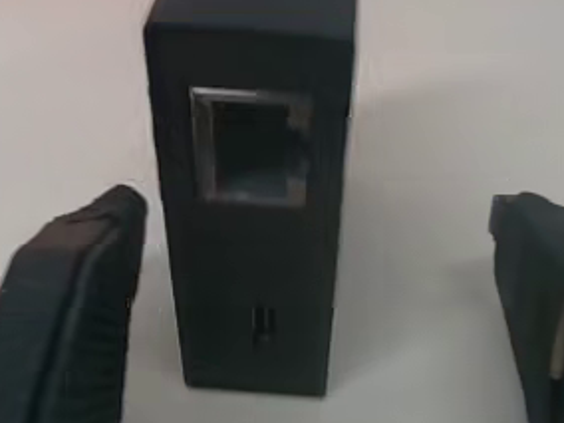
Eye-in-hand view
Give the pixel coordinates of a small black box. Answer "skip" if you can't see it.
(257,100)
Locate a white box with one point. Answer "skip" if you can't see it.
skip
